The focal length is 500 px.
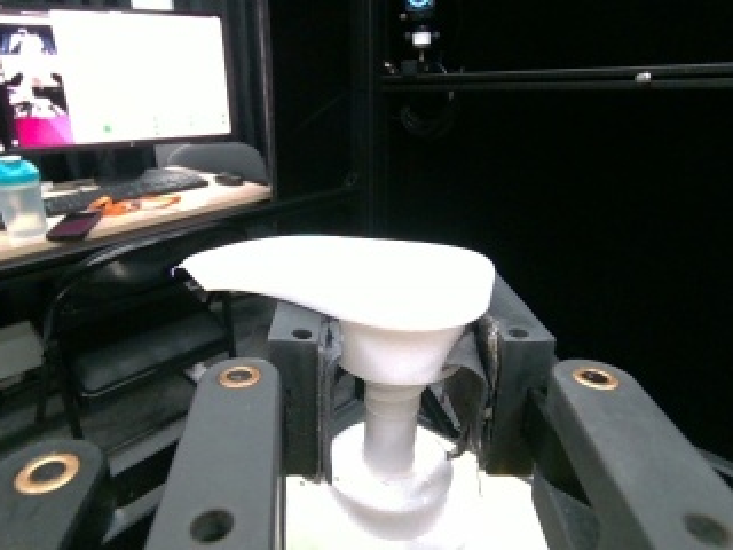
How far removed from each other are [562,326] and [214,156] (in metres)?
1.516

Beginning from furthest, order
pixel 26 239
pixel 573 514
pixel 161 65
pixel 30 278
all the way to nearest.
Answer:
pixel 161 65, pixel 26 239, pixel 30 278, pixel 573 514

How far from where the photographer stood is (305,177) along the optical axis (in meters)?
1.305

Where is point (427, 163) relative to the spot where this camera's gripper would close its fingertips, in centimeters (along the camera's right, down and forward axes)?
(15.7, -30.5, 122.9)

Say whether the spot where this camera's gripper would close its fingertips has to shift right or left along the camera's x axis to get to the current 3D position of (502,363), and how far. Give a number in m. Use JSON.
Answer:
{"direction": "right", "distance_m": 0.018}

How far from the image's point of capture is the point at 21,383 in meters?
1.747

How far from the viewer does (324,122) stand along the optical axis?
131.0 cm

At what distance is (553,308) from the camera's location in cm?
121.7

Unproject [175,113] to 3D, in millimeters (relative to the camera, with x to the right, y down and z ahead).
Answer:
(-575, -484, 1466)

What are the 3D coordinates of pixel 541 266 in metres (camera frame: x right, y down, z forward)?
(0.418, -0.019, 1.207)

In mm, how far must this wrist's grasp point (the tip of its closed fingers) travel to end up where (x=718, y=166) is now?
1034

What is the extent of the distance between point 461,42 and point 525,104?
8.96 inches

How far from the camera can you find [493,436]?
3.40 inches

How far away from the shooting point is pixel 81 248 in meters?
0.933

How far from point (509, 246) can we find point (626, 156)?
33.5 centimetres

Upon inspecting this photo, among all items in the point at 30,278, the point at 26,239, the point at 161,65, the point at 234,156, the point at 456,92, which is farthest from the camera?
the point at 234,156

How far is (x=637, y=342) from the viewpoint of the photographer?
1105 mm

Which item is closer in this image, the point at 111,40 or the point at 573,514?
the point at 573,514

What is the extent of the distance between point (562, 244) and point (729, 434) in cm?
50.5

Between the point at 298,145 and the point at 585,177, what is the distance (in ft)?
2.228

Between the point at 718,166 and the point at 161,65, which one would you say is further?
the point at 161,65

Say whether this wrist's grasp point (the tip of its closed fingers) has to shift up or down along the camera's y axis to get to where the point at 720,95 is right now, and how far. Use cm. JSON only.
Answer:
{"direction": "up", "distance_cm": 31.8}

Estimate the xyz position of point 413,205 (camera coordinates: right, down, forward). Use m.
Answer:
(0.131, -0.197, 1.415)

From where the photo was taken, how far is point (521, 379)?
0.084 meters

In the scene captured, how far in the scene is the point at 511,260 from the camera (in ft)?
4.116

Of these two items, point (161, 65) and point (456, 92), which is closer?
point (456, 92)

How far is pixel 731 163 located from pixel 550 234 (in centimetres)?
36.2
